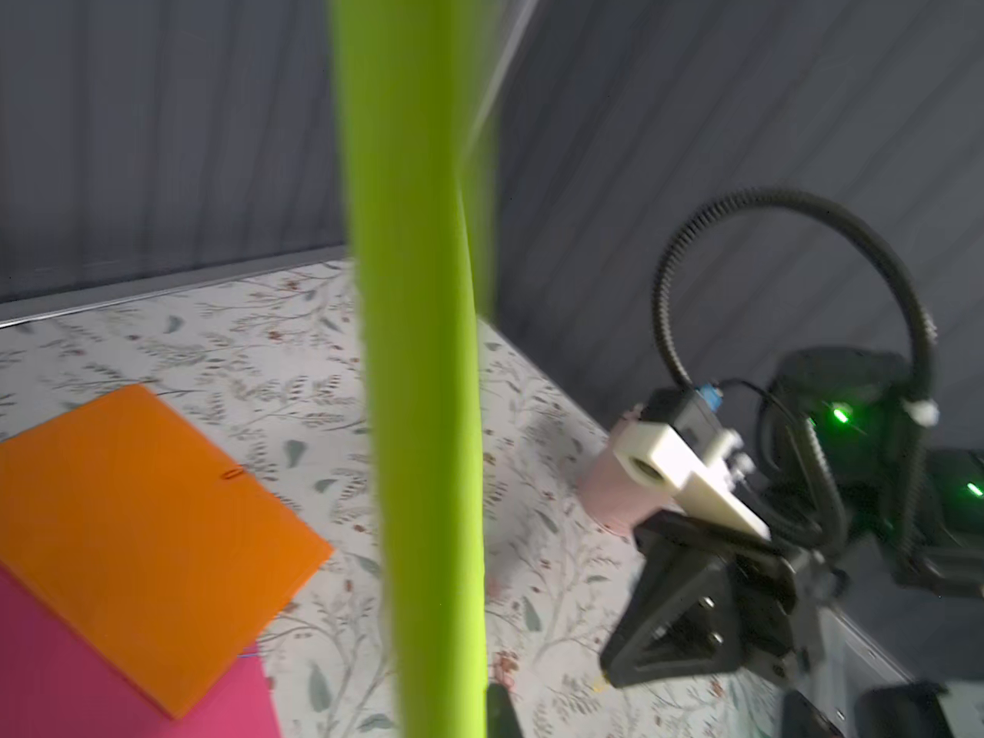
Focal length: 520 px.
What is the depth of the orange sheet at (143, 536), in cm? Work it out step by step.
Real span: about 21.1 cm
Edge pixels: (26, 431), (255, 636)
Span in the image = sqrt((255 - 26)^2 + (636 - 431)^2) = 307 px
Distance from the camera = focal length * real span / span in the image = 520 * 21.1 / 307 = 35.7 cm
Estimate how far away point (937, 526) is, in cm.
30.1
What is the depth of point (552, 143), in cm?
70.6
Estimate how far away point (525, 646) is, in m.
0.44
